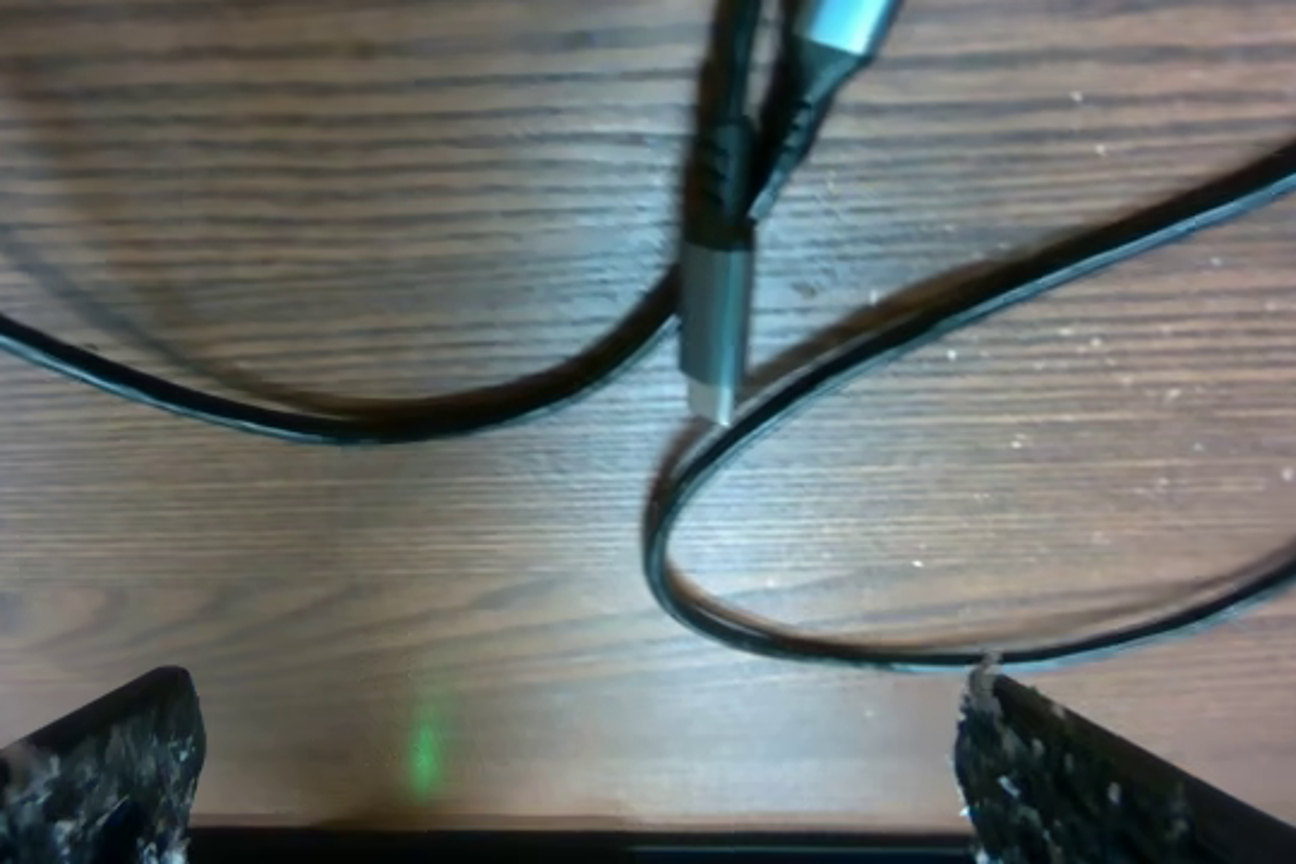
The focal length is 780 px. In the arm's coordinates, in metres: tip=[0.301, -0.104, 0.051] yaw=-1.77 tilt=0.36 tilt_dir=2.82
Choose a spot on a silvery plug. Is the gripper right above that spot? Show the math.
Silvery plug: at (711, 325)
Where the gripper would land: (594, 389)
Gap right in the picture ≈ 0.017 m
Gap up in the picture ≈ 0.024 m
Picture right, in the arm's axes = (cos(yaw), sin(yaw)) = (cos(-1.77), sin(-1.77)) = (-0.198, -0.980)
Picture up, in the arm's axes = (-sin(yaw), cos(yaw)) = (0.980, -0.198)
Move = gap right · picture right + gap up · picture up = 0.017 · (-0.198, -0.980) + 0.024 · (0.980, -0.198) = (0.020, -0.021) m
Goal = tip + move = (0.301, -0.104) + (0.020, -0.021) = (0.321, -0.125) m
Distance to move = √(0.020² + (-0.021)²) = 0.029 m
Lined up (within 0.02 m)? 0.029 ≥ 0.02, so no
